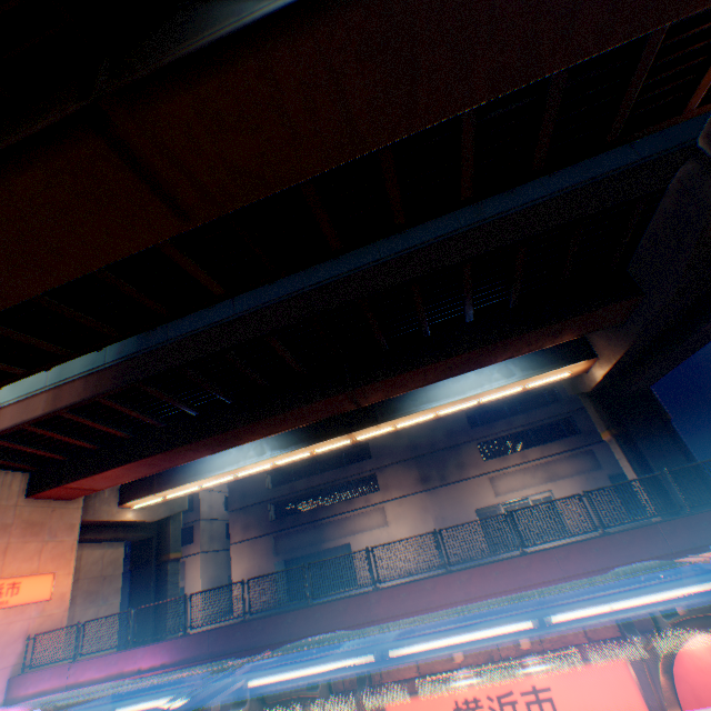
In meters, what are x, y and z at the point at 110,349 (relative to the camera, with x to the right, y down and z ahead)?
(-9.60, -0.24, 13.93)

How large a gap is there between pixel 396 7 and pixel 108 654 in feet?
66.7

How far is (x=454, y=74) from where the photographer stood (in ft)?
16.8

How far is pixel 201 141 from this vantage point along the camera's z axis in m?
5.14

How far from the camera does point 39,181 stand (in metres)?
5.12

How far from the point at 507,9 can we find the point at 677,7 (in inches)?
104

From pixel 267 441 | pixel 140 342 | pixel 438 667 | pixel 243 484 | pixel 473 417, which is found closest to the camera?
pixel 438 667

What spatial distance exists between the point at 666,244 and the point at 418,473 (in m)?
26.1

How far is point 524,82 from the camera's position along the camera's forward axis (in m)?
5.43

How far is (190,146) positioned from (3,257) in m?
3.88

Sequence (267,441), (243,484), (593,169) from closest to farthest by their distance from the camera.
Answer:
1. (593,169)
2. (267,441)
3. (243,484)

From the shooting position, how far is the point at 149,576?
23.5 metres

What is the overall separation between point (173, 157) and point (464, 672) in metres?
14.3

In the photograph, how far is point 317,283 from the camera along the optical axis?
12.4m

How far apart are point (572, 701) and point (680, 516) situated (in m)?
5.90

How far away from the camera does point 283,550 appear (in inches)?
1309

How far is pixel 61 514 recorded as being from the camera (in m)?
17.7

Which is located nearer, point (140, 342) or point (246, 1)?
point (246, 1)

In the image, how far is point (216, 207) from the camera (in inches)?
239

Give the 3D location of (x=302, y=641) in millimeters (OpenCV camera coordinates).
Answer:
(-1110, 6016, 7477)

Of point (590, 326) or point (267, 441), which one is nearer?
point (590, 326)

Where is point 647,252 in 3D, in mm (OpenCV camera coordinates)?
(9696, -3417, 11820)

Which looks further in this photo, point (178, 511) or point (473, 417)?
point (473, 417)
